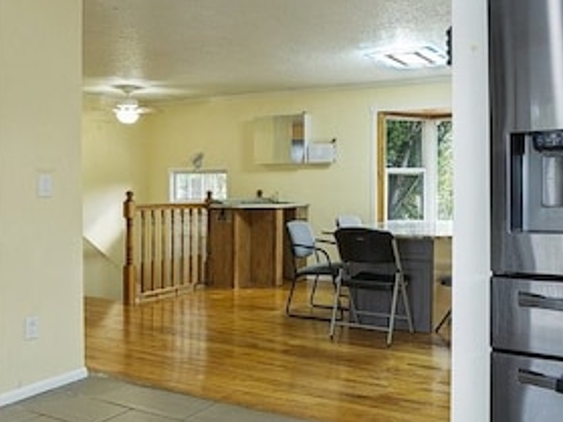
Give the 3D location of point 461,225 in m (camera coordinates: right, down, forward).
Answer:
(0.59, 0.05, 2.22)

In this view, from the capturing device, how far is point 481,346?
2185 millimetres

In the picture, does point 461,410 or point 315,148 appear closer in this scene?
point 461,410

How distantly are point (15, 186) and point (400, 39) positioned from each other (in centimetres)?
321

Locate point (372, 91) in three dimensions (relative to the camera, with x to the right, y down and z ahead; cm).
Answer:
(100, -133, 740)

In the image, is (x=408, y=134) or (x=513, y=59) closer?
(x=513, y=59)

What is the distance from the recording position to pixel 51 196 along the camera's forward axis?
355 centimetres

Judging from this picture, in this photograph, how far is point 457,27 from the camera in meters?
2.23

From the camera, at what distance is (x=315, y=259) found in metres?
7.68

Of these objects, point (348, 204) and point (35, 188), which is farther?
point (348, 204)

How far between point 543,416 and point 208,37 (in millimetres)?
3873

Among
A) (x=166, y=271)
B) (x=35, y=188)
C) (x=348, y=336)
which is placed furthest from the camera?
(x=166, y=271)

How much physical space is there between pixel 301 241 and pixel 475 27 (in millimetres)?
4237

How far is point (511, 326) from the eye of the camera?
2.07 m

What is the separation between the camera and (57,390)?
3.56 m

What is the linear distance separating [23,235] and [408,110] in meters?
4.97

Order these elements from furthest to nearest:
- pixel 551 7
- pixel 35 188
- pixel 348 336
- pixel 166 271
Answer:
pixel 166 271, pixel 348 336, pixel 35 188, pixel 551 7

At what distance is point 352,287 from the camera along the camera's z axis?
513cm

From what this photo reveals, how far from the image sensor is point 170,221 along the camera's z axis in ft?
23.1

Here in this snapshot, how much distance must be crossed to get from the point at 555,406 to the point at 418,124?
5858 millimetres

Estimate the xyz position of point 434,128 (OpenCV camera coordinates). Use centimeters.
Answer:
(173, -94, 756)

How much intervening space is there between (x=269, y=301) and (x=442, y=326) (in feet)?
6.15

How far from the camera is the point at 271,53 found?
224 inches
